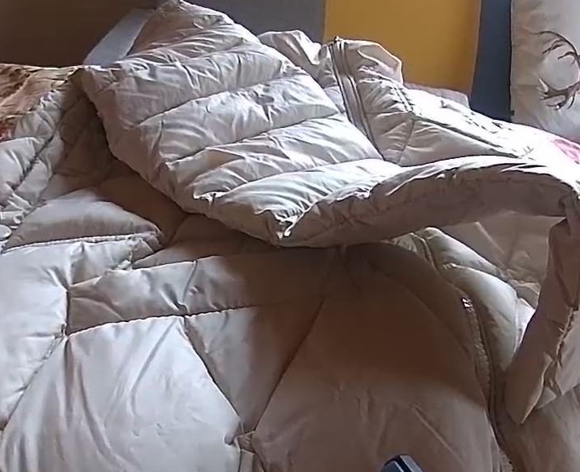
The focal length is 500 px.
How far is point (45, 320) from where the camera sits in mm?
209

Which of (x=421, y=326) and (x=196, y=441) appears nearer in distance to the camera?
(x=196, y=441)

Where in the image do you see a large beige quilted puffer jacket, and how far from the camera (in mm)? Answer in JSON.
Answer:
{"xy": [142, 364], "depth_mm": 198}

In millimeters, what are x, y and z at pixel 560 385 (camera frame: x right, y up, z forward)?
(138, -65, 217)

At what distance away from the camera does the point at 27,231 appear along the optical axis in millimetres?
261

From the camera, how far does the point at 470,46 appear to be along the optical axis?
3.762ft

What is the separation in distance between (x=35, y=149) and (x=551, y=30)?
3.913 feet

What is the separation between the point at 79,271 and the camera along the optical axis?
24.0cm

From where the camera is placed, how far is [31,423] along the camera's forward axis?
0.165 m

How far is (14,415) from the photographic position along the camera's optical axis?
0.167 m

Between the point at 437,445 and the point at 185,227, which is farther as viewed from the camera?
the point at 185,227

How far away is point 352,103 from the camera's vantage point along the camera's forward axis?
1.354 ft

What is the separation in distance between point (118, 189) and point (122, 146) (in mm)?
29

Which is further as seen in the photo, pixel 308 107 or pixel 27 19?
pixel 27 19

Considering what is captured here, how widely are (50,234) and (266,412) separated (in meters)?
0.165

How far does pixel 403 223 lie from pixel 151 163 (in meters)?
0.151

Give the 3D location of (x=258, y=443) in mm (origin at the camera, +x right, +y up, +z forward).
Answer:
(-10, -78, 179)

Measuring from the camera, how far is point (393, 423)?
0.650ft
